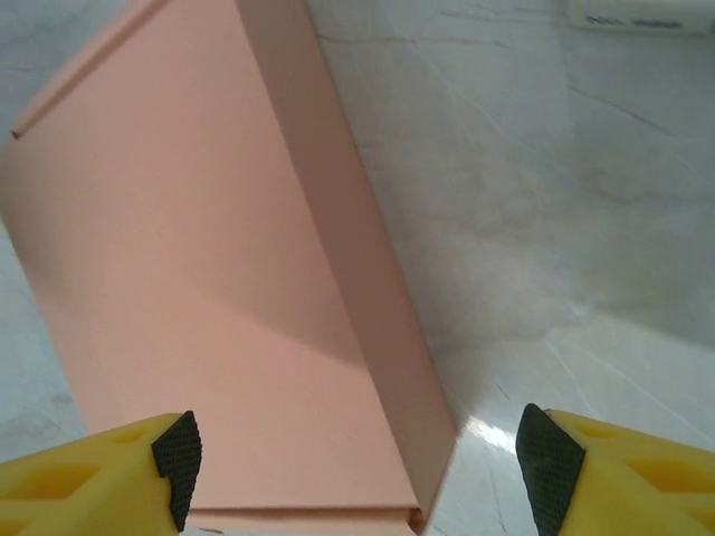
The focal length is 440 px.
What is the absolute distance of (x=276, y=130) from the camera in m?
0.102

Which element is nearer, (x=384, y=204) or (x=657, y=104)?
(x=657, y=104)

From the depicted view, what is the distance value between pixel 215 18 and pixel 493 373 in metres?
0.122

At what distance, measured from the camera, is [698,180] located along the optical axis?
10.2 cm

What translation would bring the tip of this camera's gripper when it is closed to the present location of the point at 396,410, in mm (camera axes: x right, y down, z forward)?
(10, 1, 19)

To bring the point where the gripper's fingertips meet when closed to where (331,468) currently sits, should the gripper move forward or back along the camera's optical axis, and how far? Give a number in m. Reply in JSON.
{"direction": "forward", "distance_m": 0.024}

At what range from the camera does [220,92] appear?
106mm

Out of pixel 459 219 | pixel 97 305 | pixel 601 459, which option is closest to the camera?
pixel 601 459

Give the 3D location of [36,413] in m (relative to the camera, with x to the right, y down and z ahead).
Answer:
(-0.195, 0.089, 0.268)

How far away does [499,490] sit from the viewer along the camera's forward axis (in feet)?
0.461

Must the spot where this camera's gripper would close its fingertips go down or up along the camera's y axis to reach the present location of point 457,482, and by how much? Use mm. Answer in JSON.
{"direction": "down", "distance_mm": 37}

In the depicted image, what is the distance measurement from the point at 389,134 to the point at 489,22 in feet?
0.128

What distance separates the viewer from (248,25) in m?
0.102

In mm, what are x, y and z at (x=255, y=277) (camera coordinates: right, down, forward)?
(-25, 2, 114)

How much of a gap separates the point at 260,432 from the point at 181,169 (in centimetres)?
7.7

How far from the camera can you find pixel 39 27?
0.194 metres

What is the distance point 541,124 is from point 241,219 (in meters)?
0.081

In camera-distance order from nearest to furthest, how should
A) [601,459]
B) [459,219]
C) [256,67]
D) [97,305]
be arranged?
[601,459] → [256,67] → [459,219] → [97,305]

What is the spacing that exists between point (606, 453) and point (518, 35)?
0.326 feet

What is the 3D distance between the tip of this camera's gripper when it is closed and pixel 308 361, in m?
0.026

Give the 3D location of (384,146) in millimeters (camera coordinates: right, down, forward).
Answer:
(10, -38, 134)

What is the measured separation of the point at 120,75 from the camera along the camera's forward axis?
4.74 inches

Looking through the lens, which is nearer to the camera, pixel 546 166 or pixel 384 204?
pixel 546 166

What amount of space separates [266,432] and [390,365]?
0.041 m

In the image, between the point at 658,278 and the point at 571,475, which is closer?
the point at 571,475

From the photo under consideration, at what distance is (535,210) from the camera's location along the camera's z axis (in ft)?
0.390

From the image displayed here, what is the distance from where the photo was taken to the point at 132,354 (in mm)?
148
